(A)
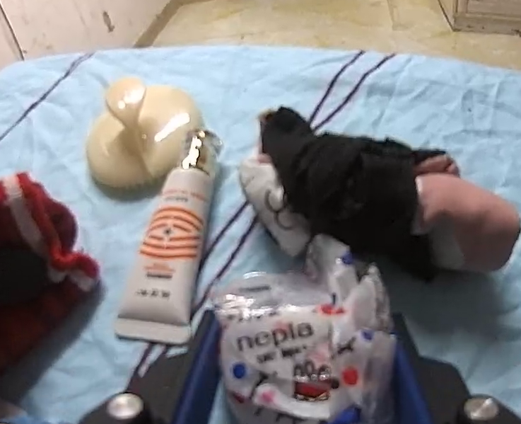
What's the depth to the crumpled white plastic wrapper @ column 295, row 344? approx. 0.101 metres
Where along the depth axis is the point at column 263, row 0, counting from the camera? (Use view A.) approx. 2.193 metres
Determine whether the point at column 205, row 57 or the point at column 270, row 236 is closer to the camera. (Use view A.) the point at column 270, row 236
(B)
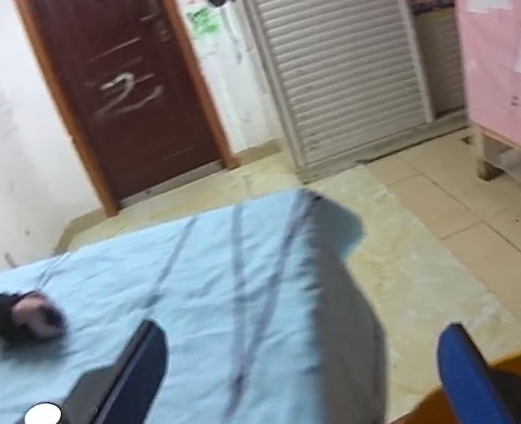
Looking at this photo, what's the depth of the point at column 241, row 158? approx. 2.725 metres
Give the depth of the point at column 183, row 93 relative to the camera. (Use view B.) approx. 2.537 metres
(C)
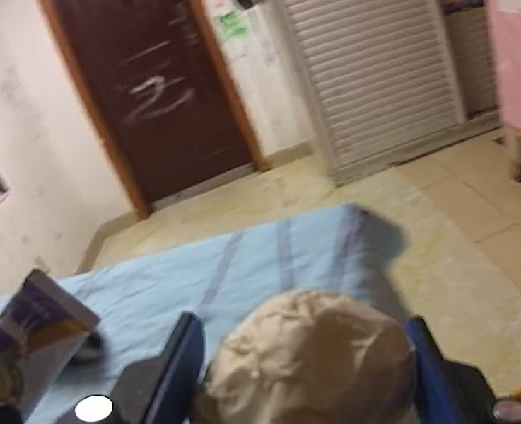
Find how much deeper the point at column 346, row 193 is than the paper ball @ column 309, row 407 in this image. approx. 1.973 metres
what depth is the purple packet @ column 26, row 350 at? approx. 0.170 metres
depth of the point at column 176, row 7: approx. 2.321 metres
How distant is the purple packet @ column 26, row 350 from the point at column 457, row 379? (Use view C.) approx. 0.175 metres
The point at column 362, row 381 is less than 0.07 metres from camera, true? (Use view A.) no
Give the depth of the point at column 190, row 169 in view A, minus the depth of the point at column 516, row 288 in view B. -0.934 metres
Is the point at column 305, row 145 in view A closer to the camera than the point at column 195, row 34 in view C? yes
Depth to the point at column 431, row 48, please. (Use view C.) approx. 1.884 metres
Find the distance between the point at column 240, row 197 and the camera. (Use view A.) approx. 0.176 metres
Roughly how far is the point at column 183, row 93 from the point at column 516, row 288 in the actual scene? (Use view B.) approx. 2.097 metres
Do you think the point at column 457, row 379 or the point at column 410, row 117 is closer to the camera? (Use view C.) the point at column 457, row 379
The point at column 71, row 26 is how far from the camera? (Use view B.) approx. 2.275 metres
